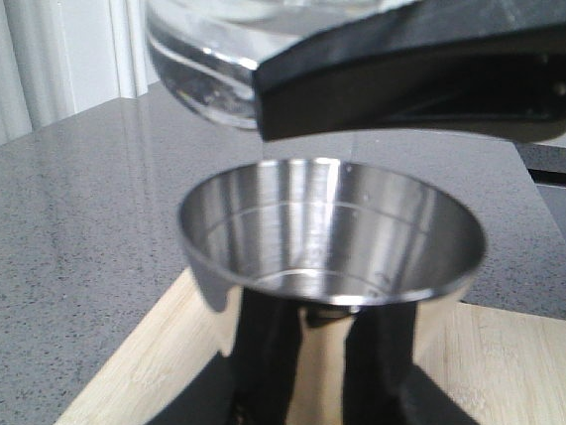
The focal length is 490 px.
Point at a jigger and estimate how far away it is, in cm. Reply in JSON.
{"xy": [329, 263], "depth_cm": 13.0}
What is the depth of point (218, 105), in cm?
9.6
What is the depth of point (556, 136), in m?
0.113
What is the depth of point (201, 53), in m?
0.086
